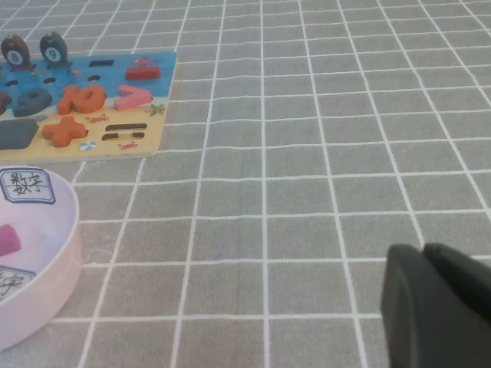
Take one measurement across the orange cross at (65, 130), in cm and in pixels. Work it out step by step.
Real size ≈ 3.0 cm
Opposite edges: (50, 139), (81, 123)
Apparent size = √((81 − 50)² + (139 − 123)²) = 35 px
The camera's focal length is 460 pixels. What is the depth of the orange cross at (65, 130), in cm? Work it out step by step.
Depth = focal length × real size ÷ apparent size = 460 × 3.0 ÷ 35 = 39.4 cm
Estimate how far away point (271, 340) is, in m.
0.243
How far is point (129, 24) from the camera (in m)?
0.579
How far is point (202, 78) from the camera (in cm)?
46.2
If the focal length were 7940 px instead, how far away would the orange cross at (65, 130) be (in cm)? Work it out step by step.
Depth = focal length × real size ÷ apparent size = 7940 × 3.0 ÷ 35 = 680.6 cm
